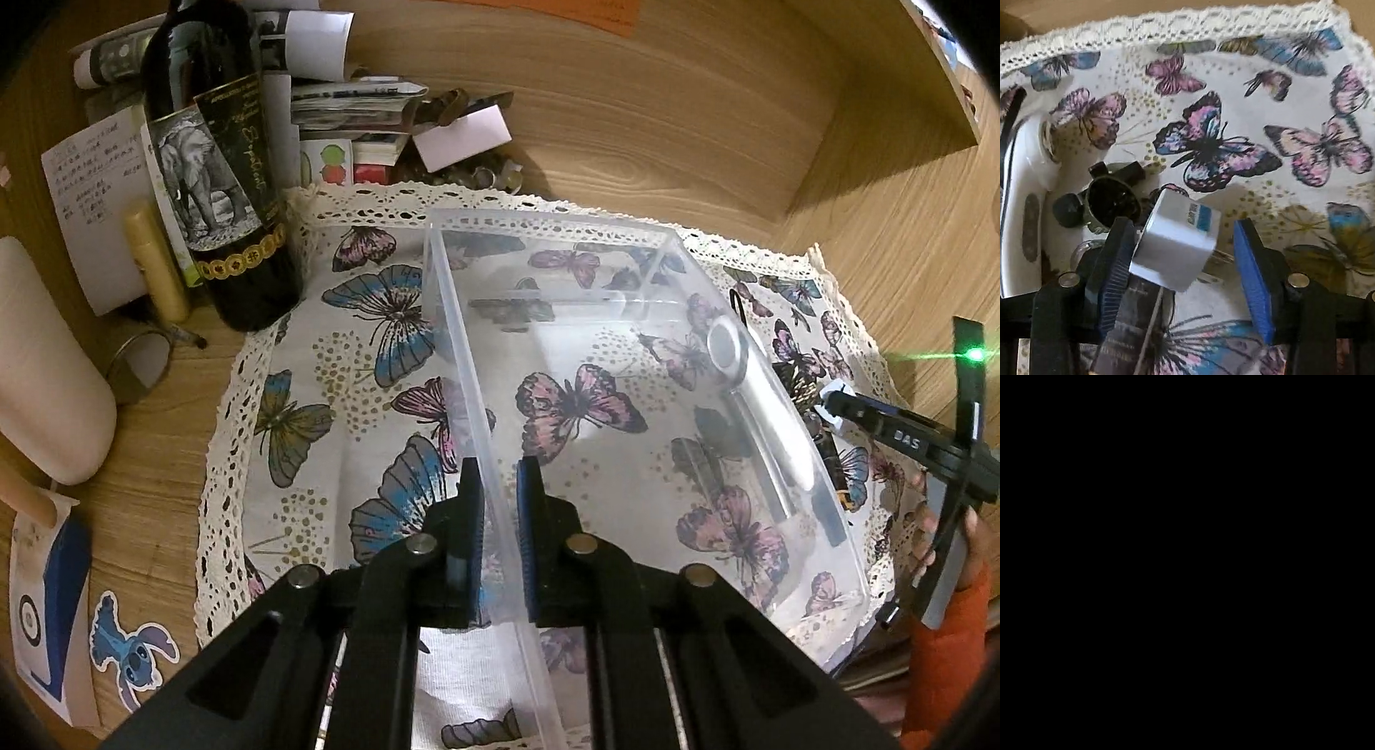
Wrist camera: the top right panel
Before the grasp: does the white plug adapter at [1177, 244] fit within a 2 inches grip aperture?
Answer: Yes
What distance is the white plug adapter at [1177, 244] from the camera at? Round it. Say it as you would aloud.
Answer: Four inches
